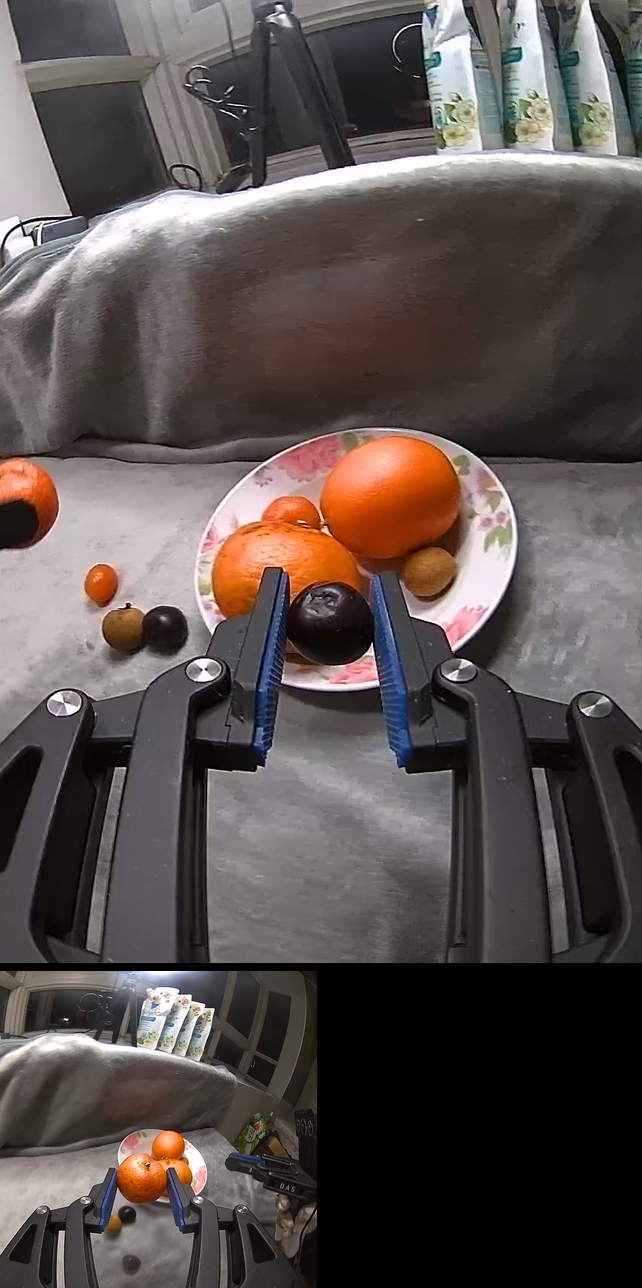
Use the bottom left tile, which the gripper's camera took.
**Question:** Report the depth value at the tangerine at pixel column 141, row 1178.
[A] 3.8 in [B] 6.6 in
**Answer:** [A] 3.8 in

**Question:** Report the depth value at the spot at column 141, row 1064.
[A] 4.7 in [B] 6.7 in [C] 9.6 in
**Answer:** [C] 9.6 in

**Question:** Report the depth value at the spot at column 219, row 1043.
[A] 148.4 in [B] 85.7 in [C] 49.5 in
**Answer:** [C] 49.5 in

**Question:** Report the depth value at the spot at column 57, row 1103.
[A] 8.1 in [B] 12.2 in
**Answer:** [A] 8.1 in

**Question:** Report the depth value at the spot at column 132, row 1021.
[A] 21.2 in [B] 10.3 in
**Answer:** [B] 10.3 in

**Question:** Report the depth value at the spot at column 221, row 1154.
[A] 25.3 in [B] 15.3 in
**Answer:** [B] 15.3 in

